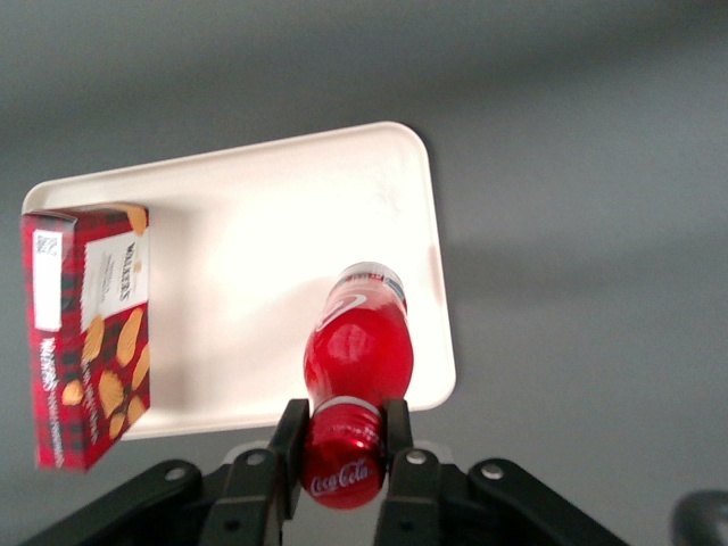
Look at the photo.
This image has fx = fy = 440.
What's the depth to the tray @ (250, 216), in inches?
About 15.4 inches.

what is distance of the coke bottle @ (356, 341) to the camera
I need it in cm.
It's about 16.9 centimetres away.

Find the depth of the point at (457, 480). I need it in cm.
10.6 centimetres, roughly.

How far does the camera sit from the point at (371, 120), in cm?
Approximately 37.1 centimetres.

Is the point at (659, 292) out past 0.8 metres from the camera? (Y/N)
N

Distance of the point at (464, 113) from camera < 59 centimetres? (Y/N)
Y

